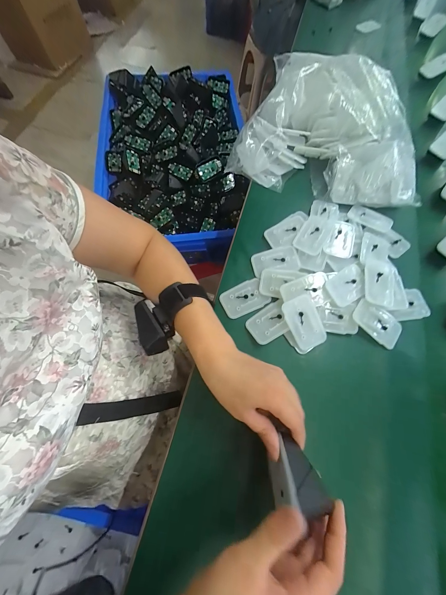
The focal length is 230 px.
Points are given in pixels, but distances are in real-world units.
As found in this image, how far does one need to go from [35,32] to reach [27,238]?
1899 millimetres

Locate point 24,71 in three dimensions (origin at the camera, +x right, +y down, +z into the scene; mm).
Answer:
(-1158, -1319, 1320)

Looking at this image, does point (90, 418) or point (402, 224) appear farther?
point (402, 224)

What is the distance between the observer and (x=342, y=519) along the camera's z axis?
188mm

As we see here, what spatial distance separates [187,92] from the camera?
630mm

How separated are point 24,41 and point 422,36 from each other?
1872 mm

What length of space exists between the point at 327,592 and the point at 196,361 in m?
0.192

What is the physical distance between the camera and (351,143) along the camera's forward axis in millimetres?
384

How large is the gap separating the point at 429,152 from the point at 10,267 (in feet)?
2.108

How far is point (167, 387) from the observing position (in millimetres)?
366

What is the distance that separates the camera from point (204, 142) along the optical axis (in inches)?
23.48

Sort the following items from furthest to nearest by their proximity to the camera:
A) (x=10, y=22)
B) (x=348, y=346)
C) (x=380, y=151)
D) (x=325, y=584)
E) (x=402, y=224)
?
(x=10, y=22) > (x=402, y=224) > (x=380, y=151) > (x=348, y=346) > (x=325, y=584)

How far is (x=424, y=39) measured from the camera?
22.73 inches

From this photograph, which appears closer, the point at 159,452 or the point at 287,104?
the point at 159,452

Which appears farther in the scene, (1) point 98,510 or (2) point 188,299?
(1) point 98,510

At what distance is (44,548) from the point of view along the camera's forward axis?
0.426m

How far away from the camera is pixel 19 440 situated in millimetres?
173

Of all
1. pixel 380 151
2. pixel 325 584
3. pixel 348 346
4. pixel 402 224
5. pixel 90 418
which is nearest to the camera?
pixel 325 584

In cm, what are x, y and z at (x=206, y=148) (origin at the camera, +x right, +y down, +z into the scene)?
(-4.3, -39.5, 59.7)

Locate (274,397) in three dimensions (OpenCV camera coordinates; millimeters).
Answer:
(49, 95, 215)

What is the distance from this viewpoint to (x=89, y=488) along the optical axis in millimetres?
280

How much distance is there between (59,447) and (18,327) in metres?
0.113

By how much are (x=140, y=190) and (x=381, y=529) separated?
2.338 feet
